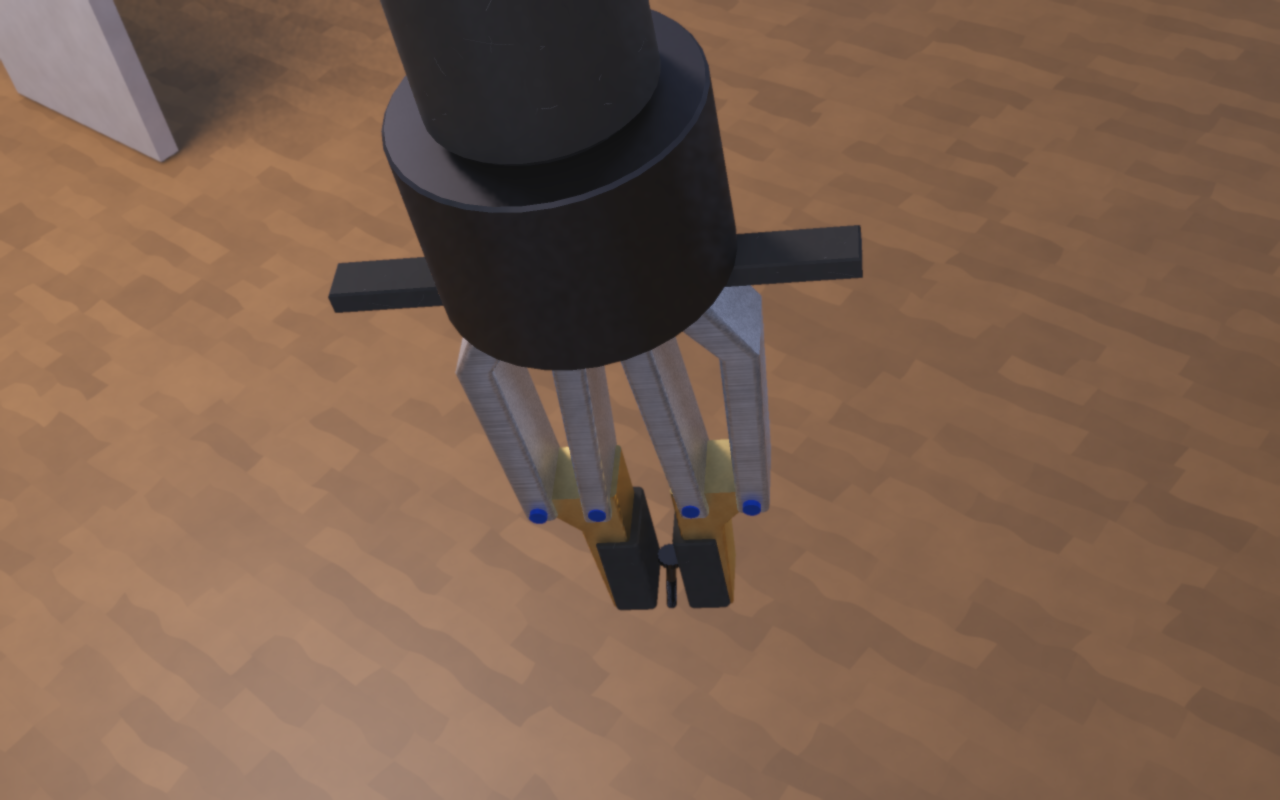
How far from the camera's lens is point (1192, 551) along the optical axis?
1.354m

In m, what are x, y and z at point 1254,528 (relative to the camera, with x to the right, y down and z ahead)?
(0.556, 0.116, 1.362)

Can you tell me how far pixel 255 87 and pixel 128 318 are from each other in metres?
0.509

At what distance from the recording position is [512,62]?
0.255 m

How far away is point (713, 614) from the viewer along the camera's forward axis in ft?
4.546

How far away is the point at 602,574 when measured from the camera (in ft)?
1.305

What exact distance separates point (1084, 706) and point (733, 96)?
102.0 centimetres

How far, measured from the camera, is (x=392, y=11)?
258 mm

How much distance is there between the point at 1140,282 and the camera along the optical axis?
1618 mm

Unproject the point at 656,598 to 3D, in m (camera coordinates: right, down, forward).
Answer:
(0.004, 0.054, 0.406)

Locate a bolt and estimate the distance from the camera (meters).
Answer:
[671, 566], 0.401 meters

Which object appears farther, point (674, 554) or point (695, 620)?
point (695, 620)

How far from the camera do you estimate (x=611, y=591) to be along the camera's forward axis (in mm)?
402

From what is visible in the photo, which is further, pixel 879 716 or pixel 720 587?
pixel 879 716

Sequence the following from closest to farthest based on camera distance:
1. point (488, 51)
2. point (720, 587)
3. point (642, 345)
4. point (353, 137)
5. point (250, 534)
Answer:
1. point (488, 51)
2. point (642, 345)
3. point (720, 587)
4. point (250, 534)
5. point (353, 137)

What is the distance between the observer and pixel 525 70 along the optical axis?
257mm

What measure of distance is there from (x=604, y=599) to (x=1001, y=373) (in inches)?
18.85

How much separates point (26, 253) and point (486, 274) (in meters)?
1.878
